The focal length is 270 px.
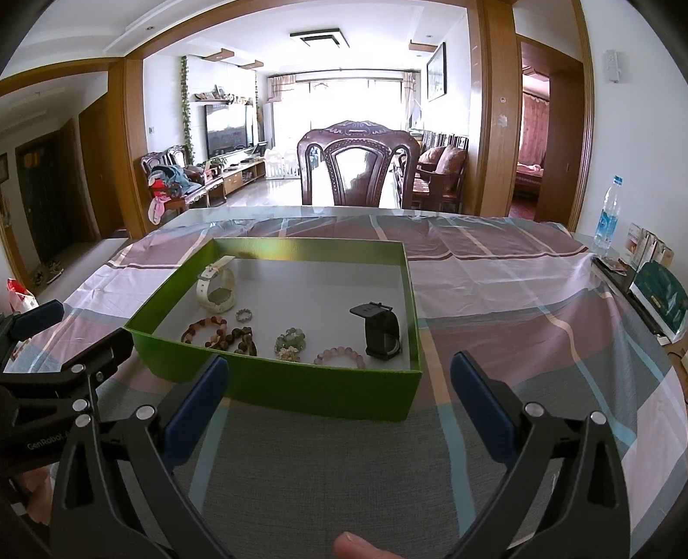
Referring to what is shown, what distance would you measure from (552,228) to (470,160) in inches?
70.41

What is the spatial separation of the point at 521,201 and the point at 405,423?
15.203ft

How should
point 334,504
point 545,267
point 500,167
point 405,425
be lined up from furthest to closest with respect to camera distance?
point 500,167, point 545,267, point 405,425, point 334,504

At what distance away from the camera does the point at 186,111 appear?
2736mm

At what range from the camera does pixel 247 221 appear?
61.0cm

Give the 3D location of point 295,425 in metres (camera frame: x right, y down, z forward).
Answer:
(-0.042, 0.128, 0.207)

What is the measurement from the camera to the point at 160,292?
25.4 centimetres

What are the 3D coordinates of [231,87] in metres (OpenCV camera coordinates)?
(-2.025, -3.459, 3.582)

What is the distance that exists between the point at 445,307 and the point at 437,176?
2342 mm

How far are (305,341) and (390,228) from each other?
1.180 feet

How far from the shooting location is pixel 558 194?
2.138 metres

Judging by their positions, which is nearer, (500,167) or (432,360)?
(432,360)

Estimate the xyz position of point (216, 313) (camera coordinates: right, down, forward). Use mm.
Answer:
(-169, 45, 324)

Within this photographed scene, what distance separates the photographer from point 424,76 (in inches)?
150.13

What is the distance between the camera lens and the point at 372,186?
0.941 meters

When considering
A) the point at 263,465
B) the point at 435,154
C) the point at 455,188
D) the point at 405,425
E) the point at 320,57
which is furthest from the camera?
the point at 320,57

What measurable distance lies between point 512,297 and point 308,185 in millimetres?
835

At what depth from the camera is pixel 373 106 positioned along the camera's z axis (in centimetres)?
479.5

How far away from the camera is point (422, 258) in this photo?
45.7cm

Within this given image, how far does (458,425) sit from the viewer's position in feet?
0.650

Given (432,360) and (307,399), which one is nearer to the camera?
(307,399)

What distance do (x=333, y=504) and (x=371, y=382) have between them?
4.07 inches

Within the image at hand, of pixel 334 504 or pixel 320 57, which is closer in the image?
pixel 334 504
